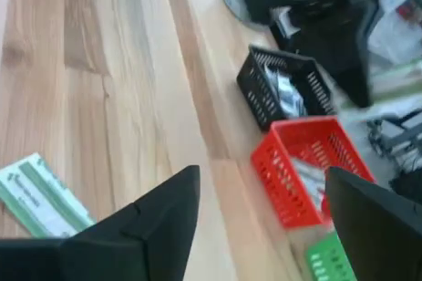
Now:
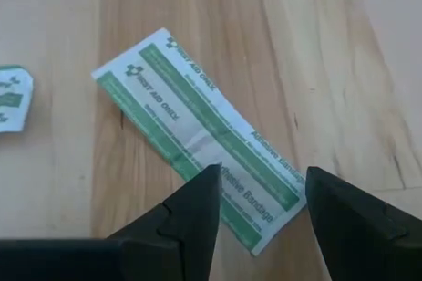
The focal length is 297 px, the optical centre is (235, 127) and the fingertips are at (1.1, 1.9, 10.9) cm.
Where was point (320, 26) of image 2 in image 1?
[138, 153]
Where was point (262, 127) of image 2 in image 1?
[97, 212]
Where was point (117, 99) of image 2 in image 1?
out of view
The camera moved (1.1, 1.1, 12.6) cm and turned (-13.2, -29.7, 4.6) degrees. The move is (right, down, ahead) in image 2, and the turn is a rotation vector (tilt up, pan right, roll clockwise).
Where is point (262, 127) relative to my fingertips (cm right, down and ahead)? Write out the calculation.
Same point in image 1: (97, 212)
Lens distortion: small, but the shift is too small to rely on once the turn is undone
Depth: about 11.8 cm
Right of the camera = (x - centre x) * depth / focal length = (262 - 235) * 11.8 / 297 = 1.1 cm
Down from the camera = (y - centre y) * depth / focal length = (127 - 127) * 11.8 / 297 = 0.0 cm
Offset = (right, down, depth) - fingertips = (1.1, 0.0, 11.8) - (1.1, 1.9, 10.9) = (0.0, -1.9, 0.9) cm
Would closing now pinch that exact spot? maybe
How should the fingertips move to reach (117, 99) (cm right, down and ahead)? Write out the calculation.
Same point in image 1: out of view, so can't triangulate
Depth: about 11.3 cm
Right of the camera = (x - centre x) * depth / focal length = (117 - 235) * 11.3 / 297 = -4.5 cm
Down from the camera = (y - centre y) * depth / focal length = (99 - 127) * 11.3 / 297 = -1.1 cm
Offset = (right, down, depth) - fingertips = (-4.5, -1.1, 11.3) - (1.1, 1.9, 10.9) = (-5.6, -3.0, 0.4) cm
Would closing now pinch that exact spot? no
